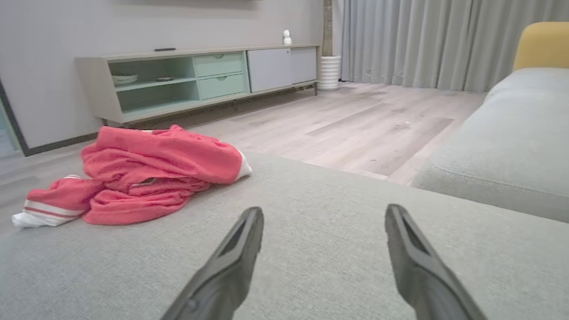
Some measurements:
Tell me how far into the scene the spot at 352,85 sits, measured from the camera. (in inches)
About 155 inches
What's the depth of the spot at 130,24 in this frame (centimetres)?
About 223 centimetres
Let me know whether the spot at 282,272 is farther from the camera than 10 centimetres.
Yes
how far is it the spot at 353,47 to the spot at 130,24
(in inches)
About 109 inches
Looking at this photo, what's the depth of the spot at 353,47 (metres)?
About 4.09 metres
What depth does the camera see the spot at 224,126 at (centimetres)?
About 230 centimetres
